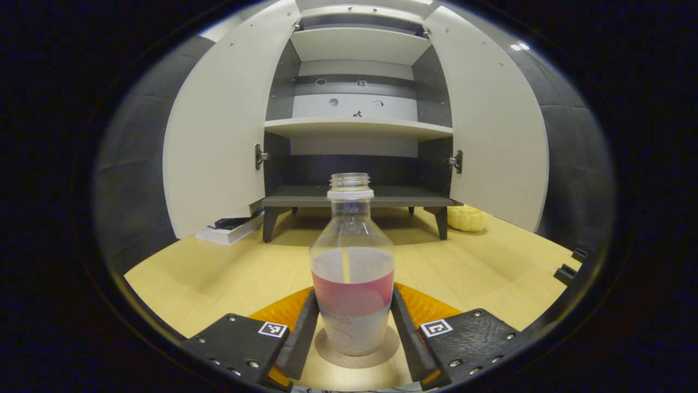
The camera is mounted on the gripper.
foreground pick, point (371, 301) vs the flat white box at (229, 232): point (371, 301)
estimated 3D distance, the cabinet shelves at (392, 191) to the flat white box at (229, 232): 49.8 cm
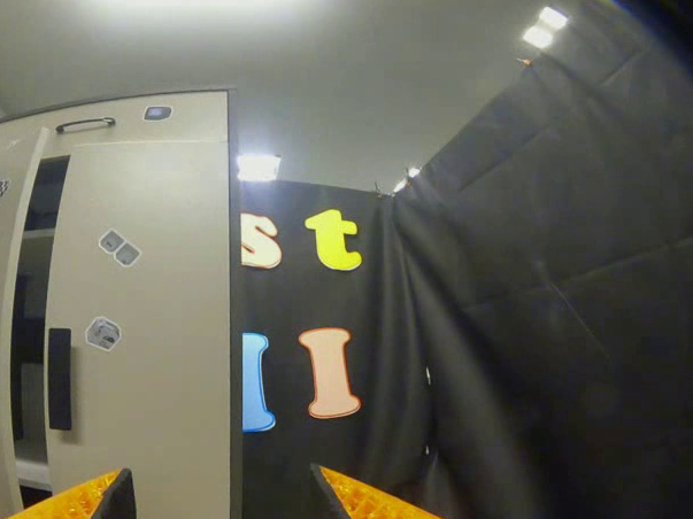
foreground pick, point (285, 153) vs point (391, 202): point (391, 202)
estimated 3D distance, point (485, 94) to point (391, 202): 125.0 cm
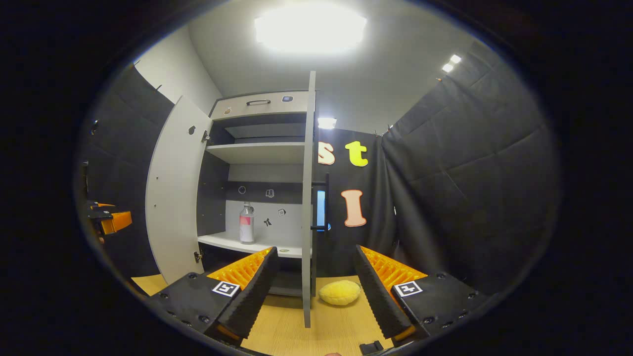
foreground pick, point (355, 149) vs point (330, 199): point (330, 199)
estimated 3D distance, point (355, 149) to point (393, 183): 44.4 cm
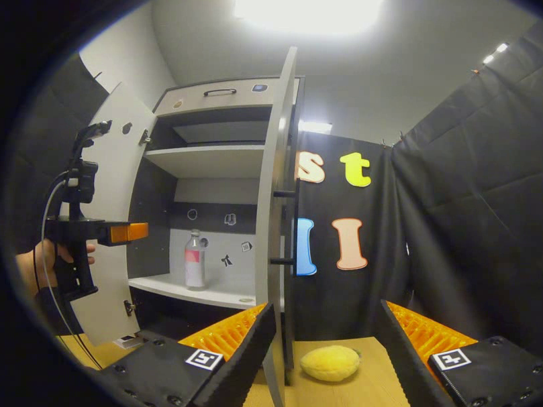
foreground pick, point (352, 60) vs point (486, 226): point (486, 226)
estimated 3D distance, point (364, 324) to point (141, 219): 114.0 cm
